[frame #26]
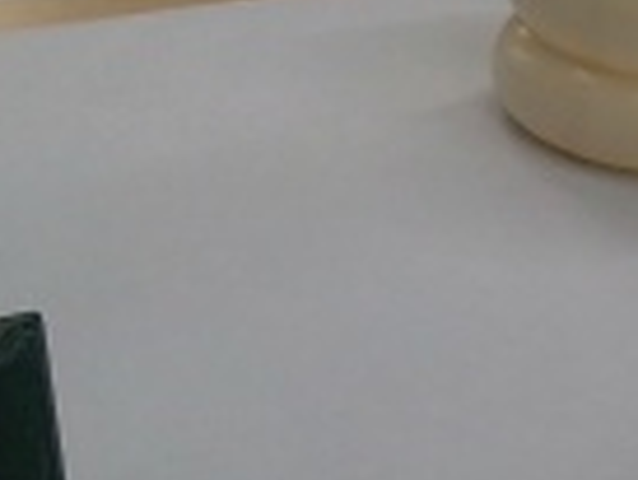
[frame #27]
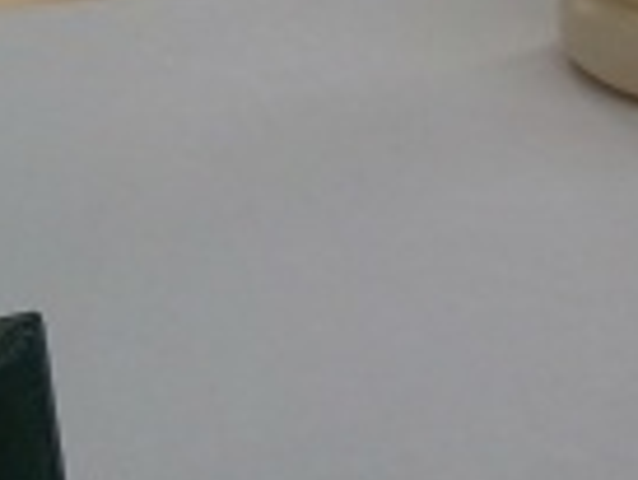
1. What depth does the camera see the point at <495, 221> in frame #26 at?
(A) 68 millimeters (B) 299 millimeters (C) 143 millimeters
B
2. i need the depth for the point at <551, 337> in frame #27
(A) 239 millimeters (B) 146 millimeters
A
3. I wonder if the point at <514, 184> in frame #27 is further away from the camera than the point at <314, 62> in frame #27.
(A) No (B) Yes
A
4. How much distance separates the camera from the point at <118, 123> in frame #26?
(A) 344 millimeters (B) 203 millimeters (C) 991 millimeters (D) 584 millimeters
A
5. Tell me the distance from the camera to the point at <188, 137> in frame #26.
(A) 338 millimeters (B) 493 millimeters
A
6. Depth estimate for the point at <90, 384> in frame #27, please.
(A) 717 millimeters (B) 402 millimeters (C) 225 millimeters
C
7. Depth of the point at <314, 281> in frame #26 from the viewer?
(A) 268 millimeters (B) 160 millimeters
A
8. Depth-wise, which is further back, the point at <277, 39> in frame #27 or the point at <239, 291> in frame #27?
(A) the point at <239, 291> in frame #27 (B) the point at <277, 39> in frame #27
B
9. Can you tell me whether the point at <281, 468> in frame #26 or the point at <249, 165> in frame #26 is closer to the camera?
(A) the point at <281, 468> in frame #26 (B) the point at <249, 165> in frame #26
A
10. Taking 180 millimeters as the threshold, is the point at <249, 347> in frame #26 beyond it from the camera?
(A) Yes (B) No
A
